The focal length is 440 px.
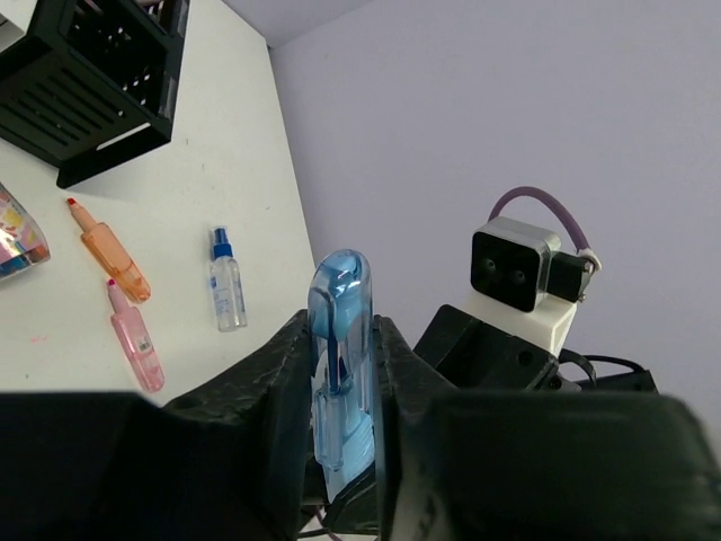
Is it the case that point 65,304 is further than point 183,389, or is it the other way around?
point 183,389

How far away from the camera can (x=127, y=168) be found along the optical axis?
46.6 centimetres

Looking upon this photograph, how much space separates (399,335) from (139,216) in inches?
16.91

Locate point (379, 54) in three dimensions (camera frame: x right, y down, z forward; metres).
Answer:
(0.034, -0.412, 0.824)

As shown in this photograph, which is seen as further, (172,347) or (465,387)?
(172,347)

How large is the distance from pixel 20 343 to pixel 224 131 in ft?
1.390

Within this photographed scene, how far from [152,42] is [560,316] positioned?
0.370 m

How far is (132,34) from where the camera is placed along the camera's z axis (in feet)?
1.155

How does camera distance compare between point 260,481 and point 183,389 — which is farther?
point 183,389

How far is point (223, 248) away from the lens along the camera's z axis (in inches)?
21.74

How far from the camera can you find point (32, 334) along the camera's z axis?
1.113 feet

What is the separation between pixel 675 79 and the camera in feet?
2.147

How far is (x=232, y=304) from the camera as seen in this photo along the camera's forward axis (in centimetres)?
54.1

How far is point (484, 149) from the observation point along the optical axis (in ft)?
2.482

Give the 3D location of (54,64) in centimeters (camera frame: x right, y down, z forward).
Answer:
(-19.8, -13.6, 28.4)

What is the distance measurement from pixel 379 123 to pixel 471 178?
0.204 metres

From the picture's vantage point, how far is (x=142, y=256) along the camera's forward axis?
0.458 meters

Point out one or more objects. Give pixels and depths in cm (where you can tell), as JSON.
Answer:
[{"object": "orange highlighter", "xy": [110, 250], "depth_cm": 40.8}, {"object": "pink highlighter", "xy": [135, 338], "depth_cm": 41.4}, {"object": "clear bottle", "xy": [228, 282]}]
